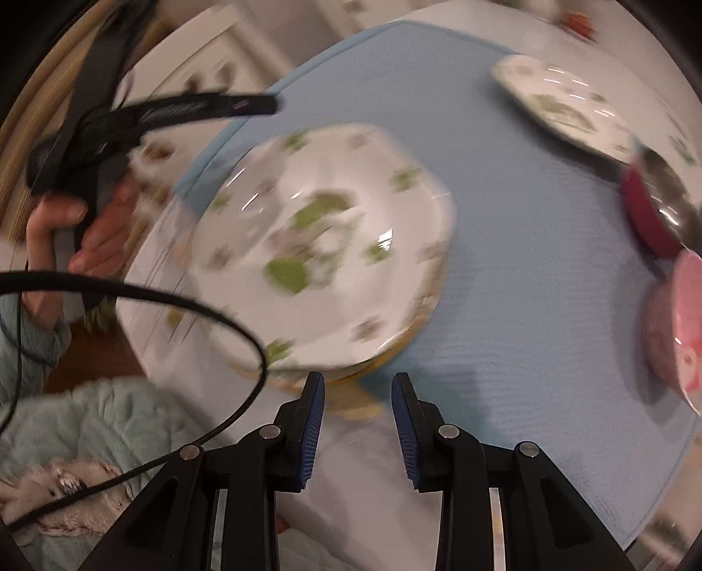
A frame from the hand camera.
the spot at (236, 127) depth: 25.8 centimetres.
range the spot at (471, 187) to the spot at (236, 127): 28.3 centimetres.
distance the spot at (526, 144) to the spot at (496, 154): 4.3 centimetres.
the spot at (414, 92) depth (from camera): 21.7 centimetres.
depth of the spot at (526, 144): 18.4 centimetres.
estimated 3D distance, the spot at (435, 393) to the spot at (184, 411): 22.7 centimetres.
